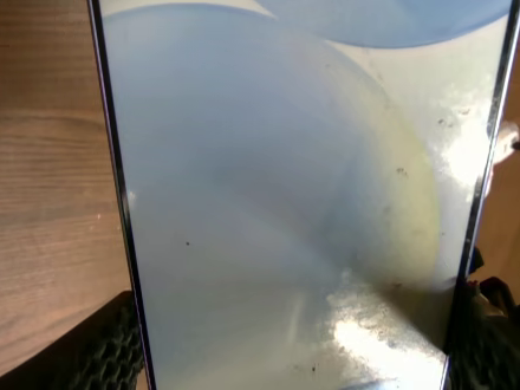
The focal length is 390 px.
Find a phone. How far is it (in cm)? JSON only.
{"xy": [303, 80], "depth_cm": 7.1}
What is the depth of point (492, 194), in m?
0.731
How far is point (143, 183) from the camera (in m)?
0.076
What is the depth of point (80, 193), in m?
0.285
